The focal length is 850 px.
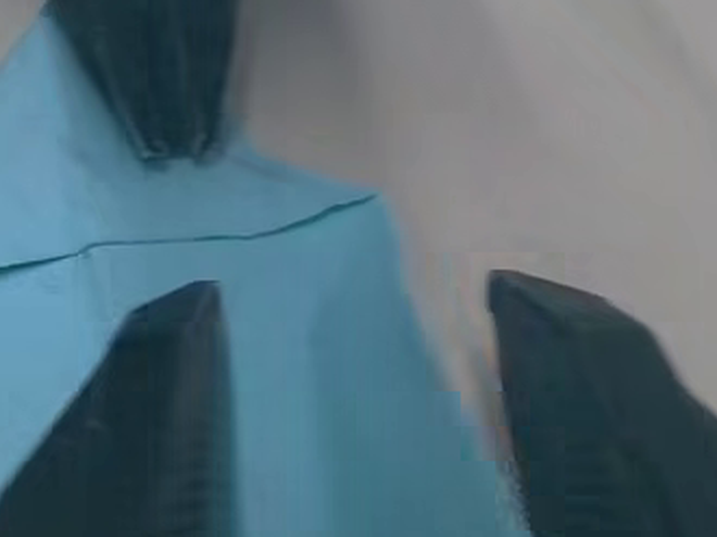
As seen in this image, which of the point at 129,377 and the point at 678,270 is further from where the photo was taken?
the point at 678,270

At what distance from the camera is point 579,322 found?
0.274 feet

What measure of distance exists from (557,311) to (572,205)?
4.6 cm

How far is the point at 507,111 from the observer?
0.445 feet

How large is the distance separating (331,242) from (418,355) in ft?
0.06

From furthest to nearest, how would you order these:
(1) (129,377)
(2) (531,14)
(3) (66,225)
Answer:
1. (2) (531,14)
2. (3) (66,225)
3. (1) (129,377)

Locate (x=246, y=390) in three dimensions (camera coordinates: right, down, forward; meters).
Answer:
(-0.013, 0.014, 0.100)

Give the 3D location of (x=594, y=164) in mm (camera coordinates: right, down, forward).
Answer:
(36, -16, 134)

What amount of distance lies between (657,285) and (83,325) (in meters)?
0.08

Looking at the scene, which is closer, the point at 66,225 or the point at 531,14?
the point at 66,225

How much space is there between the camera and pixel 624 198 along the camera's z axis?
0.13 m

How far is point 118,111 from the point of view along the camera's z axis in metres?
0.12

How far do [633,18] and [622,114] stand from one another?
0.03 metres

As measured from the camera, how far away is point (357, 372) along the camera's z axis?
10.3 cm

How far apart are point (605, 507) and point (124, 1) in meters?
0.08

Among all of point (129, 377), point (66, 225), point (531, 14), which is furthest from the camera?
point (531, 14)

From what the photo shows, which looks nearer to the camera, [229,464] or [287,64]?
[229,464]

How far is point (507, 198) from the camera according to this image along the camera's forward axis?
12.6 centimetres

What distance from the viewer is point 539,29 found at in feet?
0.48

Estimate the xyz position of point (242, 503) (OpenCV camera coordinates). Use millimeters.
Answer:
(-13, 25, 92)

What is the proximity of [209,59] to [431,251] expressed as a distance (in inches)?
1.58

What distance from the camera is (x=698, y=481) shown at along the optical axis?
69mm

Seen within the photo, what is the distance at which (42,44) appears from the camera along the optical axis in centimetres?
12.1
